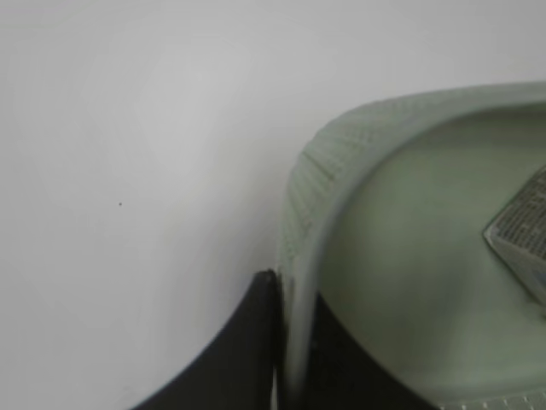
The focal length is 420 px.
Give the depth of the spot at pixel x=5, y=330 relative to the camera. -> Roughly 24 centimetres.
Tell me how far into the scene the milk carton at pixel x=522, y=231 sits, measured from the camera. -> I'd say 17 centimetres.
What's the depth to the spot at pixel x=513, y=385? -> Its depth is about 18 centimetres.
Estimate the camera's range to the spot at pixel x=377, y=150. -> Approximately 16 centimetres.
